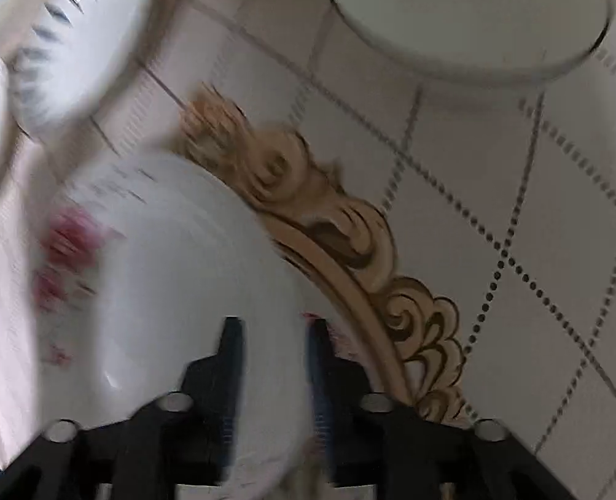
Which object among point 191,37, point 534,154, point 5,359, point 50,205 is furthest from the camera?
point 5,359

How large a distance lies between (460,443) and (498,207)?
0.426ft

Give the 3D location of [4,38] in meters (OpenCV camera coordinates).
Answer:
(-0.394, -0.277, 0.320)

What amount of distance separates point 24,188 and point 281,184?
0.288m

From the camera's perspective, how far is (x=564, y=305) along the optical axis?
15.6 centimetres

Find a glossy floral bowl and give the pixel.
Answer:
(178,308)

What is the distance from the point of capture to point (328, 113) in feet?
0.646

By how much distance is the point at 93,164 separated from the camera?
26.1 cm

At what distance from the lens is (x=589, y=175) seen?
0.150m

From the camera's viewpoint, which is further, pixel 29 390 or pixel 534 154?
pixel 29 390

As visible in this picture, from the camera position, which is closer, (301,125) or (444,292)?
(444,292)

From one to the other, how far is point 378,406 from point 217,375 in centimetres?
4.0

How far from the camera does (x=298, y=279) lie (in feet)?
0.665

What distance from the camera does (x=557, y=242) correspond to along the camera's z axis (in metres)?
0.157

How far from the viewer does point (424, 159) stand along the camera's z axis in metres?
0.180

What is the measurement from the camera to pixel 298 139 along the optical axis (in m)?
0.203

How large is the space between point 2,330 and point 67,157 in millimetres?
229

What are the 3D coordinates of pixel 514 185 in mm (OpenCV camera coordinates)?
(102, -30, 165)
